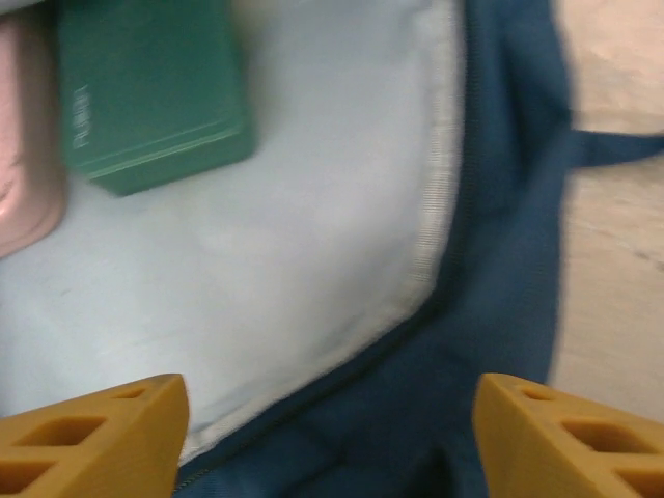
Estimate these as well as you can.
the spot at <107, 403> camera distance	7.6 centimeters
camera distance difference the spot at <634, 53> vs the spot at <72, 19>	5.3 centimeters
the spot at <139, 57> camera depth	16.0 centimeters
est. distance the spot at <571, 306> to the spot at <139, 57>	21.0 centimeters
